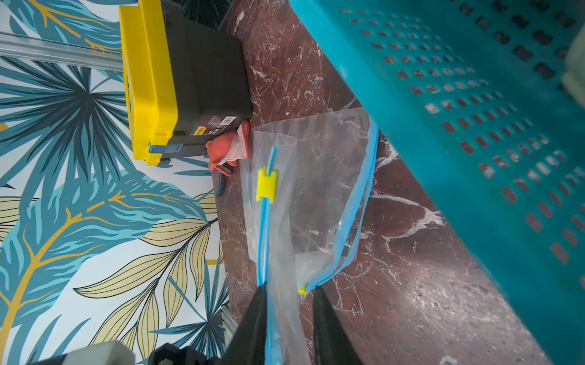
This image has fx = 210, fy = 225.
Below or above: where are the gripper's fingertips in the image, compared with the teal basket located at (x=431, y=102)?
Below.
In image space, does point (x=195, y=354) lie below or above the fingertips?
Below.
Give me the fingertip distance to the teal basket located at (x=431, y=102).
Approx. 10.7 cm.
